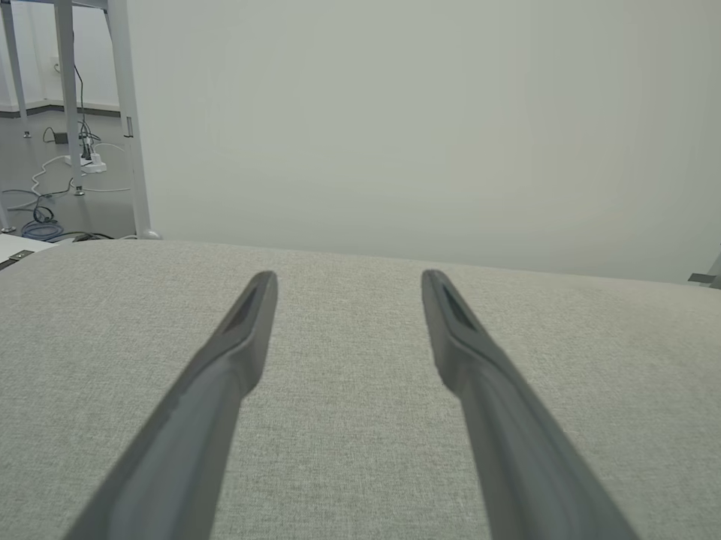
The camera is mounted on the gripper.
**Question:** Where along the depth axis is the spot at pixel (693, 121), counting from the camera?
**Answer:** 0.631m

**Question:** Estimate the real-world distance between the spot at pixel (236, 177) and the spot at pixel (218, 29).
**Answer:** 0.233m

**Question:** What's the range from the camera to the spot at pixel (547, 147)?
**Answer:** 0.644m

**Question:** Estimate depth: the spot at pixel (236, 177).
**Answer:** 0.645m

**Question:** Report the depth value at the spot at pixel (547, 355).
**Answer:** 0.344m

